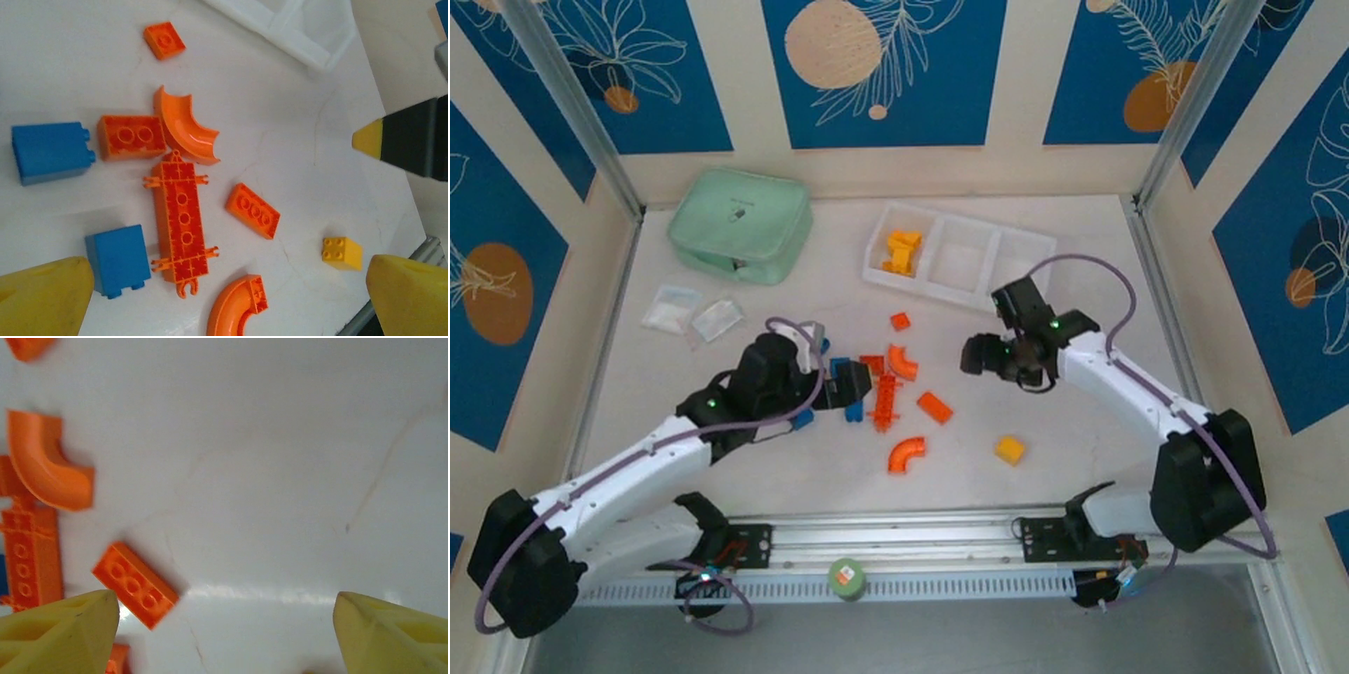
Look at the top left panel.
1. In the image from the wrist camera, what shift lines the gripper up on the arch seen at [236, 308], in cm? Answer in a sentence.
Lining the jaws up with the arch seen at [236, 308] requires a translation of 0.9 cm right and 14.9 cm down.
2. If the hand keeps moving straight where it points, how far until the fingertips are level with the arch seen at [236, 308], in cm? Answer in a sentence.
The approach-axis offset between the TCP and the arch seen at [236, 308] is 9.8 cm.
